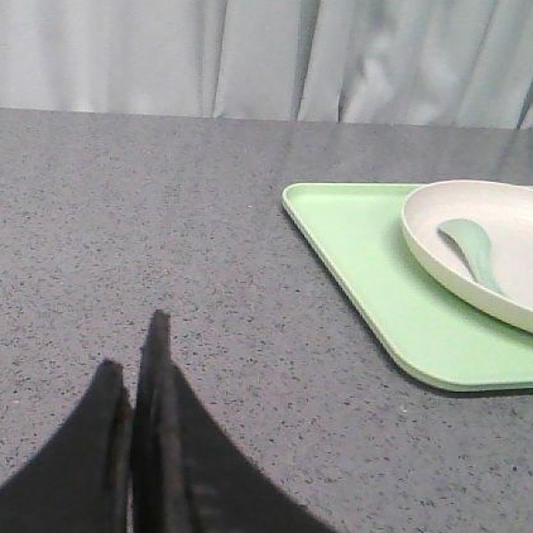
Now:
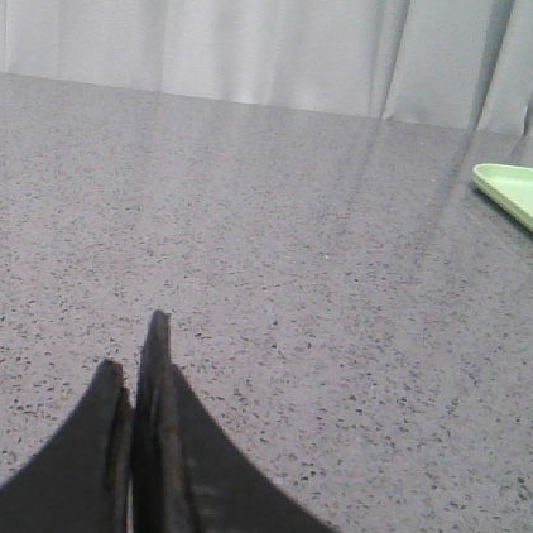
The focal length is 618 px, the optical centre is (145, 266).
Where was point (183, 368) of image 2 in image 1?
hidden
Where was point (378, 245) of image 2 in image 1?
[194, 306]
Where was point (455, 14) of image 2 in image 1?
[268, 16]
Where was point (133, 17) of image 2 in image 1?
out of view
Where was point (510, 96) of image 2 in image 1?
[324, 86]
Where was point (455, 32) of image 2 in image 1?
[270, 32]
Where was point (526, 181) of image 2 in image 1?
[330, 193]
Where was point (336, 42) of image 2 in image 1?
[162, 47]
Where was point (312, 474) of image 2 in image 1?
out of view
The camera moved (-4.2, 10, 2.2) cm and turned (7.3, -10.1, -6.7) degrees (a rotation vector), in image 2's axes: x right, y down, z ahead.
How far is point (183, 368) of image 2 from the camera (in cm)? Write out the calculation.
Same point in image 1: hidden, so can't triangulate
Depth ≈ 24.7 cm
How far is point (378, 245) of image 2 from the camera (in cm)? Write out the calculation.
Same point in image 1: (194, 306)
Lens distortion: small
Corrected for the turn = (194, 306) rotated by (-7.3, 10.1, 6.7) degrees = (298, 401)
Disparity in y = 401 - 245 = 156 px
Pixels from centre = 401 - 266 = 135 px
Depth = (focal length · move down - pixels from centre · move ahead) / disparity = (618 · 10 - 135 · 2.2) / 156 = (6180 - 297) / 156 = 5883 / 156 = 37.7 cm
